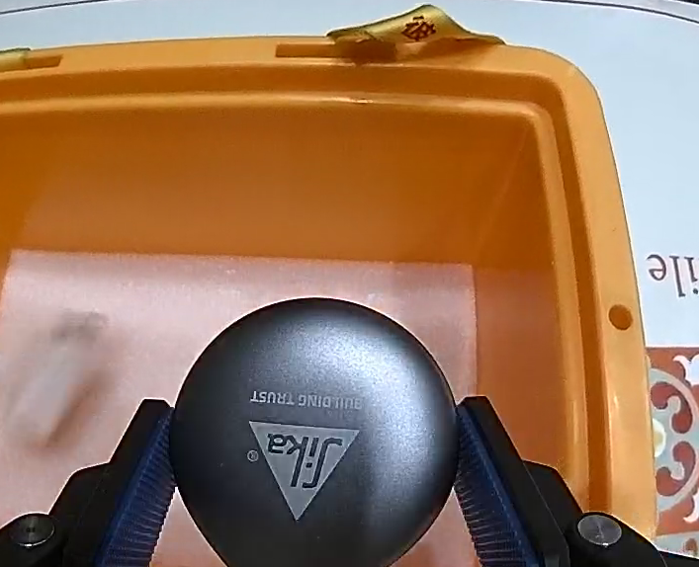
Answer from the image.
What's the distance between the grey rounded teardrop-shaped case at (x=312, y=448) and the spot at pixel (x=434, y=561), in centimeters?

about 17.9 centimeters

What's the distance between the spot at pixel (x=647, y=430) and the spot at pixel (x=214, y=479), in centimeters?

about 10.7 centimeters

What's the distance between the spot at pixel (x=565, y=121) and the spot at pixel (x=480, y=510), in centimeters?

about 13.2 centimeters

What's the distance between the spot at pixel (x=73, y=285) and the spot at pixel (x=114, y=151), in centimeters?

about 10.9 centimeters

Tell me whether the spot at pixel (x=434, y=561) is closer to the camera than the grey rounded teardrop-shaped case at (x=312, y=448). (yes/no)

no

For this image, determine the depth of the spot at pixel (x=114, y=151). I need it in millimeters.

about 226 millimeters

